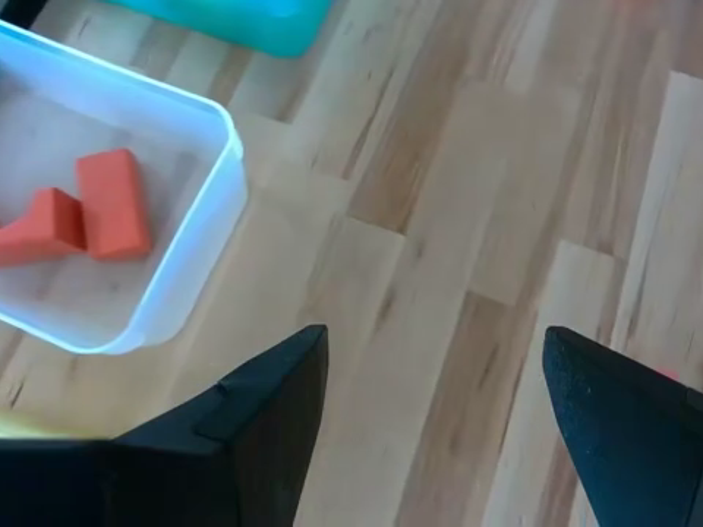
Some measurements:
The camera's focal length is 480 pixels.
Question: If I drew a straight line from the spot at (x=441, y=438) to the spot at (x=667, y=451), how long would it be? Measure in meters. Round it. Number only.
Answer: 0.20

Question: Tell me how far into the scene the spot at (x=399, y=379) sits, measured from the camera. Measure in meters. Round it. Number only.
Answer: 0.26

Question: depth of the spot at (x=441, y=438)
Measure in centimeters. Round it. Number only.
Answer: 25

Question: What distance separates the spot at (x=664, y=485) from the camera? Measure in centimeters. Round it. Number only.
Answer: 6

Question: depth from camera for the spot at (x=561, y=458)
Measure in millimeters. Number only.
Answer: 239

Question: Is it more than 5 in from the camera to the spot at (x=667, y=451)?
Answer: Nope.

